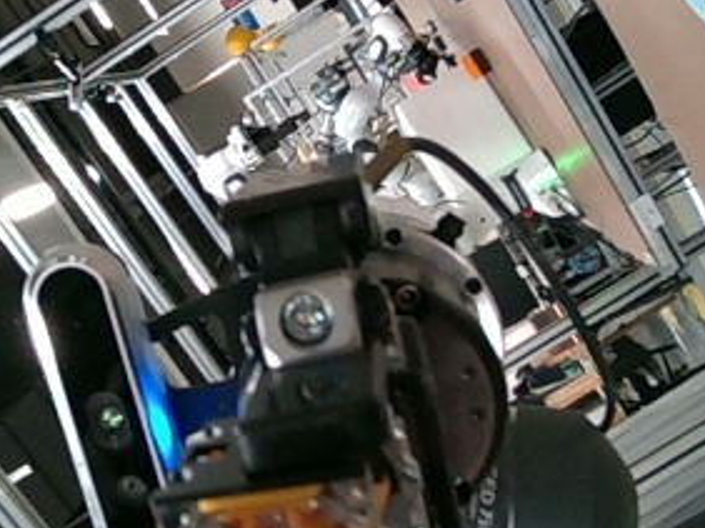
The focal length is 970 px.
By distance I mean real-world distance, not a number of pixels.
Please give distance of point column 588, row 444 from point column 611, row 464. 14mm
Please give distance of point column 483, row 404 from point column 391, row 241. 60mm
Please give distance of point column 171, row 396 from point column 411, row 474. 93mm
